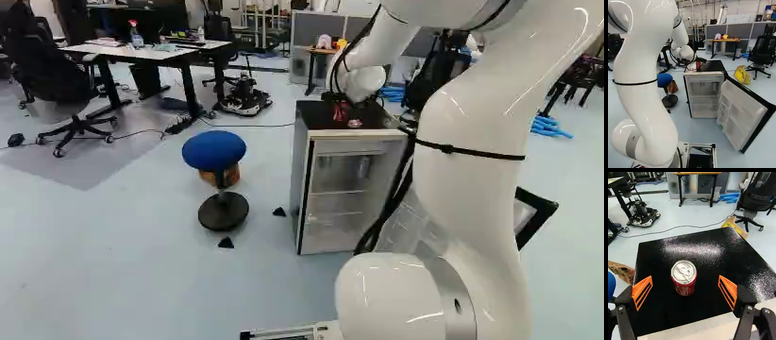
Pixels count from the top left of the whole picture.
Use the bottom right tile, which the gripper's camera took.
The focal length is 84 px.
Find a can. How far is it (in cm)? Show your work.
Pixel: (684, 278)
Opposite edges: (671, 278), (696, 278)
Size in the image = 696 − 671 = 25 px
Physical size ≈ 5.2 cm
Distance = focal length × physical size ÷ size in the image = 84 × 5.2 ÷ 25 = 17.5 cm
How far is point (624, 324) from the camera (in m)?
0.087
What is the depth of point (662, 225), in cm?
188.3
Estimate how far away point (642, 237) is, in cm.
167.0
